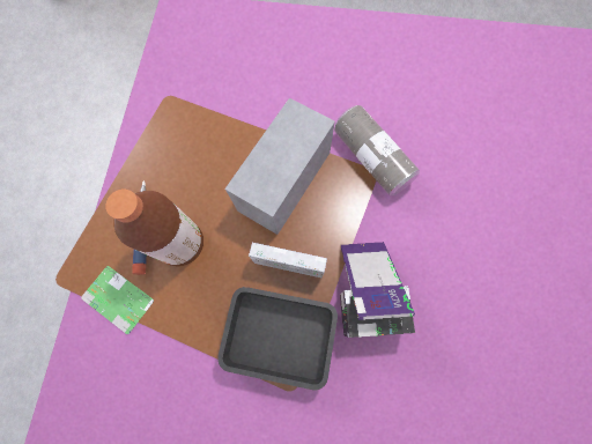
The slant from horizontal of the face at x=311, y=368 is 0°.
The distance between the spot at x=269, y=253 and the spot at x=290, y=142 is 14 centimetres.
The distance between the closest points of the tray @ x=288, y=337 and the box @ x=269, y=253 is 3 centimetres.
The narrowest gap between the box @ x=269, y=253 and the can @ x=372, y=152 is 13 centimetres.
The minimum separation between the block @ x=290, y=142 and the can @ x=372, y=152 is 2 centimetres.
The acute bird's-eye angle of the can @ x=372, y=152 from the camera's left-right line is 54°.
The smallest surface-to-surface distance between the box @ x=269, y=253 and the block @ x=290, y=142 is 3 centimetres.
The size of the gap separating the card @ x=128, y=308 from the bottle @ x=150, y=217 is 5 centimetres.
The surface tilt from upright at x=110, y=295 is 90°.
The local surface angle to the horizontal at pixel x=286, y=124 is 0°.
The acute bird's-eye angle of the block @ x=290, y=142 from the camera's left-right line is 59°.
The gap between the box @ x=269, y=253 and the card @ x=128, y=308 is 14 centimetres.
